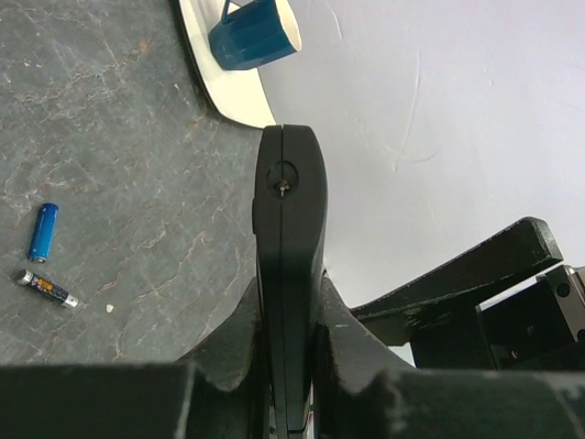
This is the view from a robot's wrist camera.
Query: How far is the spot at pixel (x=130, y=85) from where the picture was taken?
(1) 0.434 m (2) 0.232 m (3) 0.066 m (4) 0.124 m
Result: 1
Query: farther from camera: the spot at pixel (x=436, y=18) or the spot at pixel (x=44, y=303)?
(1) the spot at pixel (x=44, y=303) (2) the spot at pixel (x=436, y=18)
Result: 2
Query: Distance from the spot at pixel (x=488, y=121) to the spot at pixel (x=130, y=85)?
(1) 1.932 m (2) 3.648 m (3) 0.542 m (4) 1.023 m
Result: 3
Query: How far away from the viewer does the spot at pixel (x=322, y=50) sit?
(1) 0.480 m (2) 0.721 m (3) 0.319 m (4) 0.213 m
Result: 2
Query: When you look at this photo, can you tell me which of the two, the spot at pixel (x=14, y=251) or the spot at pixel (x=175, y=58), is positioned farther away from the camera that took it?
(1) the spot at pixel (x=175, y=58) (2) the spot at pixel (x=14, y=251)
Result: 1
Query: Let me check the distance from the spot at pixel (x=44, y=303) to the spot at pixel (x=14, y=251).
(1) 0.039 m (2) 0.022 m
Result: 1
